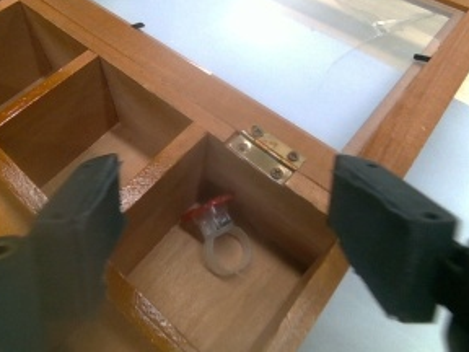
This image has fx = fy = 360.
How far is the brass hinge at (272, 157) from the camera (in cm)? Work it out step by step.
Actual span ~ 2.5 cm
Opposite edges: (237, 132), (293, 172)
Span in pixels = sqrt((293 - 237)**2 + (172 - 132)**2) = 69 px
Distance from the camera = focal length * actual span / span in pixels = 360 * 2.5 / 69 = 13.0 cm
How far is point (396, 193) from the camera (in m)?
0.071
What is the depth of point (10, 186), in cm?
12.1
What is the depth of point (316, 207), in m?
0.114
